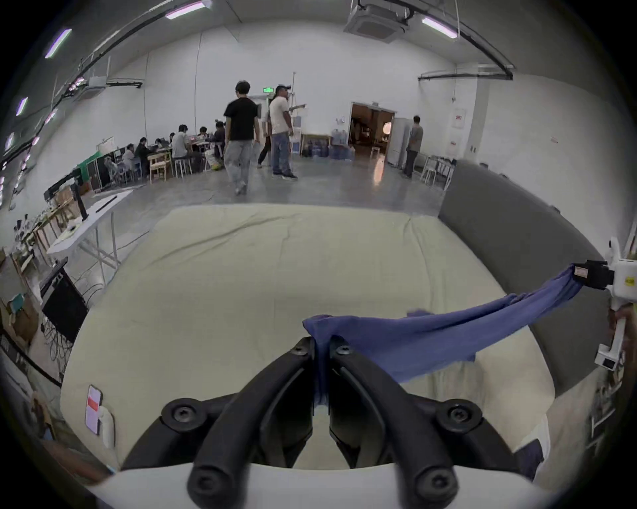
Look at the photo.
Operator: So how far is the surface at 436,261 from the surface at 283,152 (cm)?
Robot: 321.2 cm
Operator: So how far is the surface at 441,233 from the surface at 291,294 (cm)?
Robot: 103.5 cm
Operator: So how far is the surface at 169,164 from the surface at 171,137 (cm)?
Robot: 177.5 cm
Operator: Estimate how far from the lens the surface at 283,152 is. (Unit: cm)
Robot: 308.5 cm
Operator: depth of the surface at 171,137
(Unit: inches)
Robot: 153.8 in
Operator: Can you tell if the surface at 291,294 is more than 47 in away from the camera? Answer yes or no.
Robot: No
